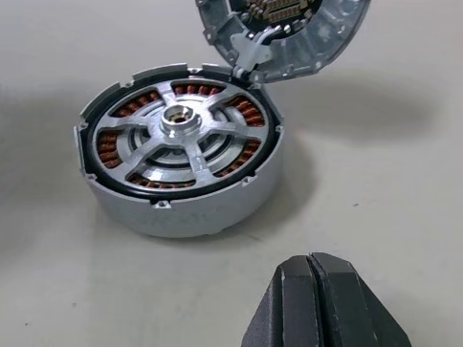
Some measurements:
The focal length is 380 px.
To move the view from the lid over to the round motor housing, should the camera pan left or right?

left

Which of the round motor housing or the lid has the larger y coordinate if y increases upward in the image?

the lid

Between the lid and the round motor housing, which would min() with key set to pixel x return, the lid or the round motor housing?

the round motor housing

